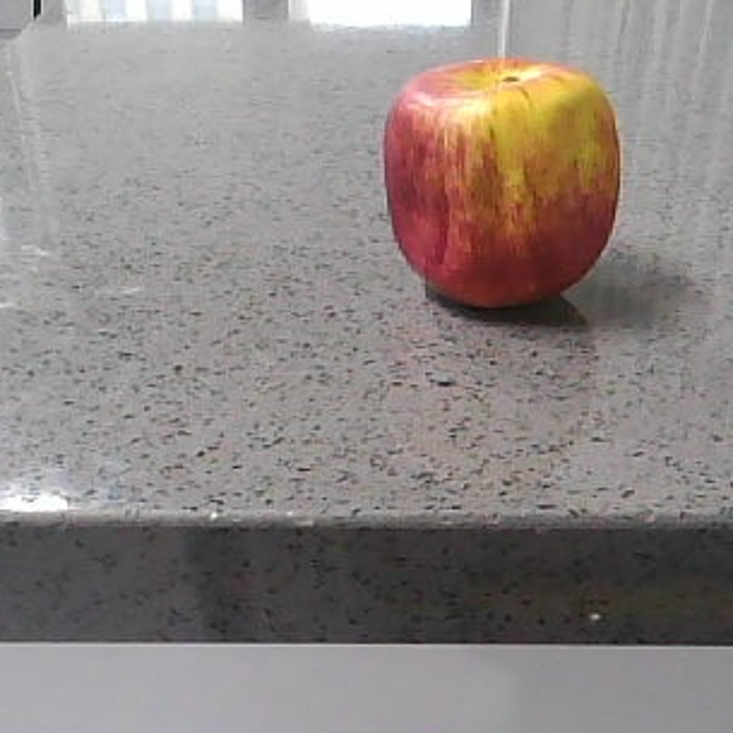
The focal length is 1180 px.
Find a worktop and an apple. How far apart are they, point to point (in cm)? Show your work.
Worktop: pixel (102, 356), depth ≈ 34.8 cm
Apple: pixel (501, 179), depth ≈ 33.8 cm
Gap in the image plane ≈ 12.6 cm
Depth gap = 34.8 − 33.8 = 1.0 cm
Distance = √(gap in the image plane² + depth gap²) = √(12.6² + 1.0²) = 12.6 cm
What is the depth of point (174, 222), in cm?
43.7
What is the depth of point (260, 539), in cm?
28.3
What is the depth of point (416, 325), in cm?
36.6
